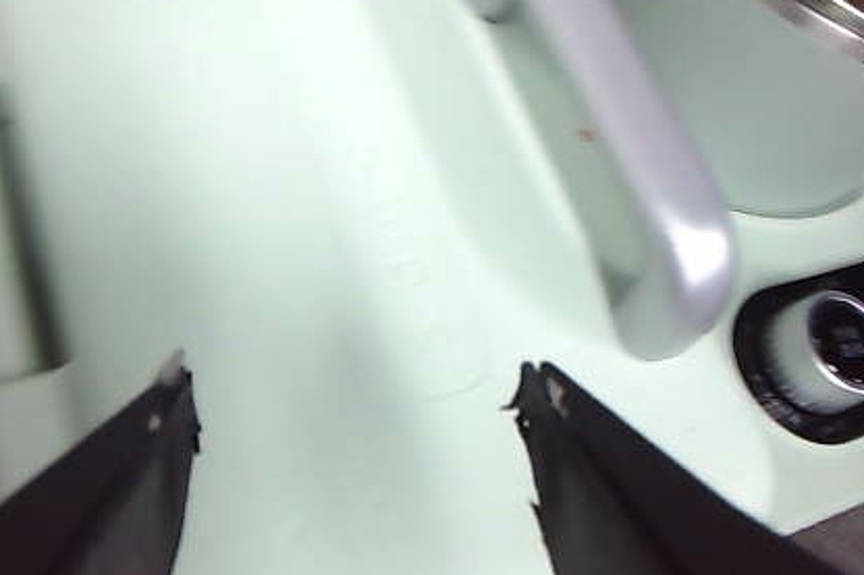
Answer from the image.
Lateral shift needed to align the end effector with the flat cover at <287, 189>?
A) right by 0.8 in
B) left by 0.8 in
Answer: B) left by 0.8 in
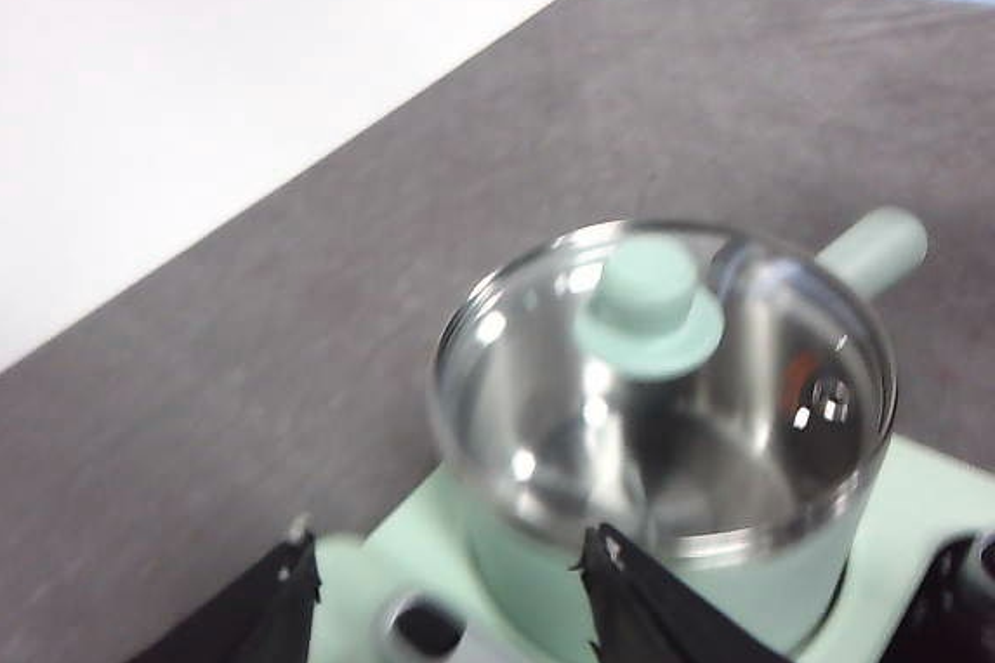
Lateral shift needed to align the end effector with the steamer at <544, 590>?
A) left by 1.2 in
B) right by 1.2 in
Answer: B) right by 1.2 in
